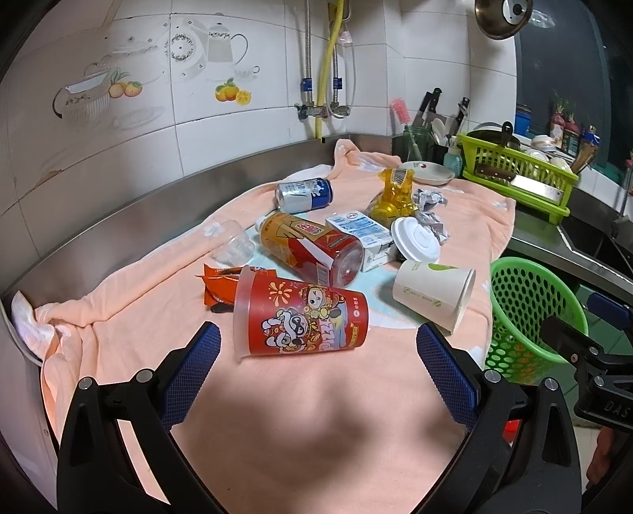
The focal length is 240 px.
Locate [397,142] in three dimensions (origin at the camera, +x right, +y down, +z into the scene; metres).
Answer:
(0.279, -0.400, 0.767)

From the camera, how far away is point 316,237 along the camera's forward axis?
0.294 m

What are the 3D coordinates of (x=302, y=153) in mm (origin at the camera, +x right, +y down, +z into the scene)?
(-43, -285, 644)

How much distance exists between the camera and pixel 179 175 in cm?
39.7

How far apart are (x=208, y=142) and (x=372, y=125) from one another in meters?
0.599

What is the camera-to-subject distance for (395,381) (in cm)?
19.9

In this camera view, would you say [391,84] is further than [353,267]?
Yes

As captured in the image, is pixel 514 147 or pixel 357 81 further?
pixel 357 81

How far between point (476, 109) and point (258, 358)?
1.060 meters

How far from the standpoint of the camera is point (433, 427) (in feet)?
0.503

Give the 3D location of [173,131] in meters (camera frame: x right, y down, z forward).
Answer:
(-0.267, -0.228, 0.350)

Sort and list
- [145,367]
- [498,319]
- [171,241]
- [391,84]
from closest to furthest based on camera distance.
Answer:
[145,367]
[498,319]
[171,241]
[391,84]

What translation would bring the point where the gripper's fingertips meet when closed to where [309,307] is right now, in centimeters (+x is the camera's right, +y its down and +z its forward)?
(-0.7, 0.8, 7.0)

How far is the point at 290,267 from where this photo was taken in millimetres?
350

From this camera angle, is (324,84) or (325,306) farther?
(324,84)

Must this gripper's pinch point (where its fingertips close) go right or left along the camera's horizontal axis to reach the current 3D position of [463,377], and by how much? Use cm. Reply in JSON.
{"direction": "right", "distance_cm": 5.0}

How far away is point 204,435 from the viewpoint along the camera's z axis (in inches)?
5.95

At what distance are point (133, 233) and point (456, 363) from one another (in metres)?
0.453

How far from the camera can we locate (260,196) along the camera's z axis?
524 millimetres

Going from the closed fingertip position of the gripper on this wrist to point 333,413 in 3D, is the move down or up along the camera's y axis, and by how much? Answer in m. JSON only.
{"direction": "down", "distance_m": 0.100}

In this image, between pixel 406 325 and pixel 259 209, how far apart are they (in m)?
0.372

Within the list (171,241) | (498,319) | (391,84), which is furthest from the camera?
(391,84)

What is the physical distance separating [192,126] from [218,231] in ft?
0.718

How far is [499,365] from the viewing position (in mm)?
300

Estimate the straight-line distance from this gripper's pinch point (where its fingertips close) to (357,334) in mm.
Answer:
91

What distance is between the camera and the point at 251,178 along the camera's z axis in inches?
20.66

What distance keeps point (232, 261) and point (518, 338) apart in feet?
1.477
